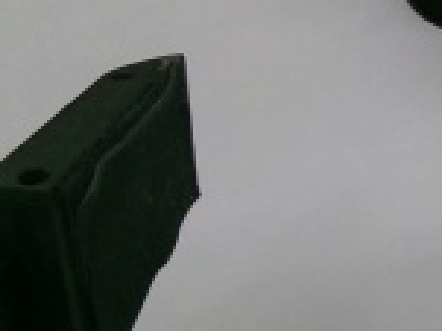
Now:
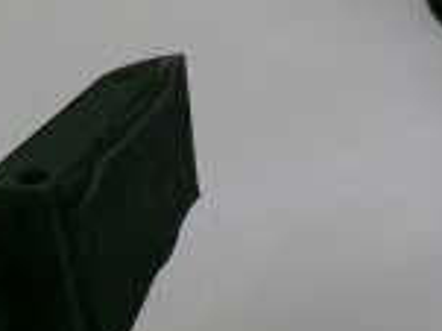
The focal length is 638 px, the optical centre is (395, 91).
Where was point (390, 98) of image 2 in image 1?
[365, 91]
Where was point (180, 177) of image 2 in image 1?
on the gripper
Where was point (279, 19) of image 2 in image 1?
[250, 13]
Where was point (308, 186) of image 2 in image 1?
[280, 186]
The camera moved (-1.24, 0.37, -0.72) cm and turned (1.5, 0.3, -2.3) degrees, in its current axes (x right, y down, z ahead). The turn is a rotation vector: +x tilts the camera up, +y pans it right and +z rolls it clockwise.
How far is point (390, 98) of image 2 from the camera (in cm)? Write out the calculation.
Match in image 1: (365, 91)
Lens distortion: small
Without the rotation = (365, 91) rotated by (-1.5, -0.3, 2.3) degrees = (361, 106)
Shift in x = 361 − 390 = -29 px
Pixels from centre = 361 − 395 = -34 px
Depth = (focal length × move right − pixels from centre × move ahead) ÷ shift = (638 × (-1.24) − (-34) × (-0.72)) ÷ (-29) = (-791.12 − 24.48) ÷ (-29) = -815.6 ÷ (-29) = 28.1 cm
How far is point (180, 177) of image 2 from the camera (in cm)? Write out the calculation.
Match in image 1: it moves with the camera, so can't triangulate
Depth ≈ 9.5 cm
